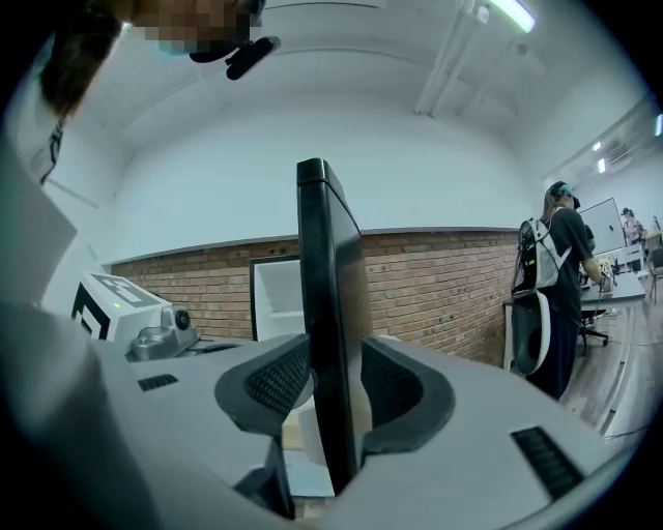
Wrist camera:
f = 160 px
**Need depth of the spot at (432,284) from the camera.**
102.6 cm

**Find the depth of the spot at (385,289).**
100.8 cm

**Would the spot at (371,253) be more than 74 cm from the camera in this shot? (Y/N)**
Y

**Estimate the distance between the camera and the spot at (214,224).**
90.3 cm

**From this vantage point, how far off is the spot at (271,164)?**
99.3 cm

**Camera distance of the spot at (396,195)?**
98.2 cm

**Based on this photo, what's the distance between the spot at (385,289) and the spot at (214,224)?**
123.6 cm

